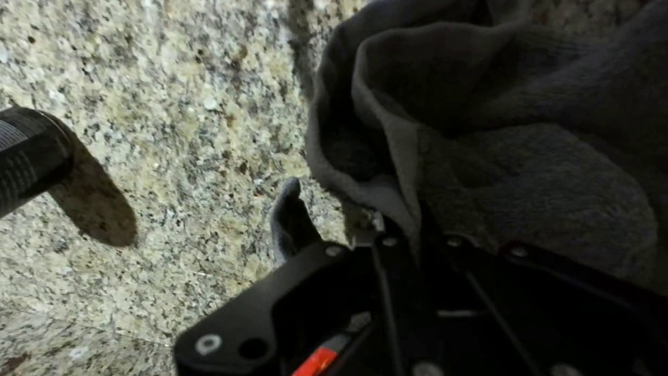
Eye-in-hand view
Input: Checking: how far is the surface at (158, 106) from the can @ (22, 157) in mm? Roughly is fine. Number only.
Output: 96
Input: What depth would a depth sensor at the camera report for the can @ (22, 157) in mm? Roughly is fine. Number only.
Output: 273
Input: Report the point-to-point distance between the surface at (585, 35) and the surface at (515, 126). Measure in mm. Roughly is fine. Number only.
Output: 82
